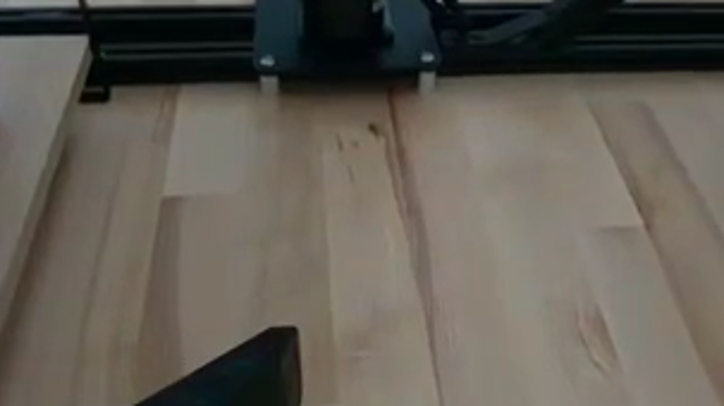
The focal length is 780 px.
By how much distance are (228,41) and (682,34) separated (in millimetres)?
340

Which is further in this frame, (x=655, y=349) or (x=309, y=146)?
(x=309, y=146)

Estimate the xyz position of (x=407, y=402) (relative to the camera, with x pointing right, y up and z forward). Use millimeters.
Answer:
(22, -92, 354)

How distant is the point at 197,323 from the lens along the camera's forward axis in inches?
15.46

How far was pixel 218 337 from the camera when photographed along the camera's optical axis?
1.266 feet

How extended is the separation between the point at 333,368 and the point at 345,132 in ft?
0.615

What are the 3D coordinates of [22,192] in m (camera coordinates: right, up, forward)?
(-0.163, 0.005, 0.402)

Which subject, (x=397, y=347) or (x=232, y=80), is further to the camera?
(x=232, y=80)

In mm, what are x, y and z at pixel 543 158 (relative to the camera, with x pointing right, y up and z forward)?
(117, 28, 487)

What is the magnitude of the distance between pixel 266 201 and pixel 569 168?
188 millimetres

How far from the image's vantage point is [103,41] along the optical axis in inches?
22.33

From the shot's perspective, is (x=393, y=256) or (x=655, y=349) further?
(x=393, y=256)

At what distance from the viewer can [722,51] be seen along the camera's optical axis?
0.564m

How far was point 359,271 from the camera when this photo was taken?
417mm

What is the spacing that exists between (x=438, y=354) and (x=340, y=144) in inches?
6.94

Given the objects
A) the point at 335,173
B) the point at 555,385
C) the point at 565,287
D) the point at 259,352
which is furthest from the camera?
the point at 335,173

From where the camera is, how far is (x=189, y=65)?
54.8 cm

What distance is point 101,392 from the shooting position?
1.193 ft

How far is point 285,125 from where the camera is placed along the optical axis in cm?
51.7

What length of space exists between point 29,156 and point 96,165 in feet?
0.211

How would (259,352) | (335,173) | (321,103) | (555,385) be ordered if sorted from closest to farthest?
1. (259,352)
2. (555,385)
3. (335,173)
4. (321,103)

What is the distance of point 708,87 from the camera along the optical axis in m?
0.550

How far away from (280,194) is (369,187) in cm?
5.2
